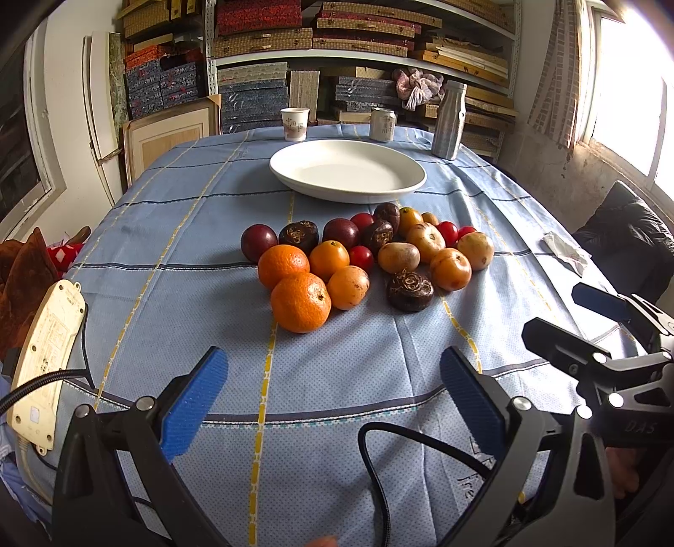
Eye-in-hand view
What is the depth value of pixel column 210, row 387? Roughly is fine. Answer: I'd estimate 0.09 m.
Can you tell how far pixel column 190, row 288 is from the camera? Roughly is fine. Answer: Around 0.24 m.
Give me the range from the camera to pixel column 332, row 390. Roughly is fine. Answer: The camera is 0.16 m from pixel column 332, row 390.
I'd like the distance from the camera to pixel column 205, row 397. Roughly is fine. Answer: Approximately 0.08 m.
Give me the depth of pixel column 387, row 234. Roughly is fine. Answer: The camera is 0.26 m from pixel column 387, row 234.
